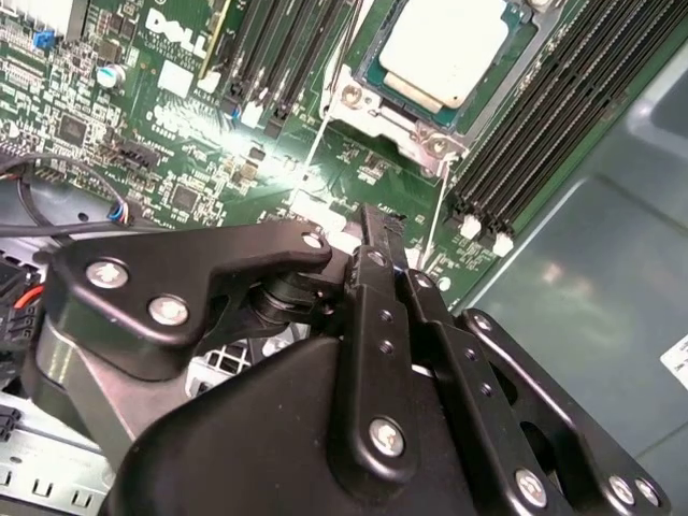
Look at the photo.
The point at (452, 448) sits 7.7 cm from the camera.
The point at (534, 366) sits 11.1 cm from the camera.
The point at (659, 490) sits 8.6 cm from the camera.
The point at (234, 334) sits 10.5 cm from the camera.
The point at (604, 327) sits 15.8 cm from the camera.
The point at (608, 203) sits 18.3 cm from the camera.
